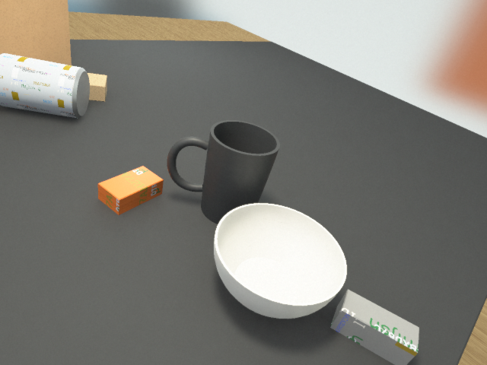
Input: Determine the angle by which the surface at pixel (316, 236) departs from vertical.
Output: ~12°
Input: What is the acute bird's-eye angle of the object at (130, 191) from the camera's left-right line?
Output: ~54°
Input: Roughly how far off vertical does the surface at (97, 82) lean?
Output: ~88°
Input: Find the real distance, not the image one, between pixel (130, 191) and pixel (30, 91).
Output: ~23.2 cm
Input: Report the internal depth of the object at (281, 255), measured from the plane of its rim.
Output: ~5.2 cm
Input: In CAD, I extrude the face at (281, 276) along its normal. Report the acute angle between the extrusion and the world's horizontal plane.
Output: ~90°
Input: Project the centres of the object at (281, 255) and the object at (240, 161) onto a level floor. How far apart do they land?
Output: ~11.6 cm
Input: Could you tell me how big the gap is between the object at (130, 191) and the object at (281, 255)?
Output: ~11.0 cm
